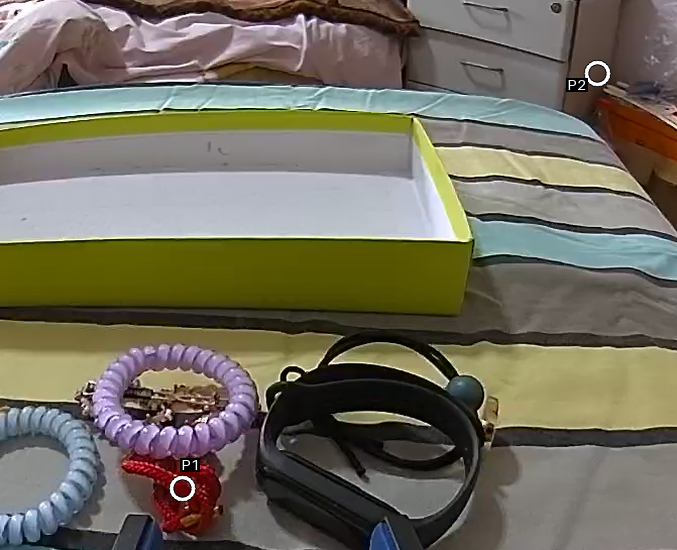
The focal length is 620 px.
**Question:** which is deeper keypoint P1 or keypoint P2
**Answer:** Keypoint P2 is more distant.

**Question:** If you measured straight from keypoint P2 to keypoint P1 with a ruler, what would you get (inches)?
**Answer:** Roughly 59 inches in a straight line.

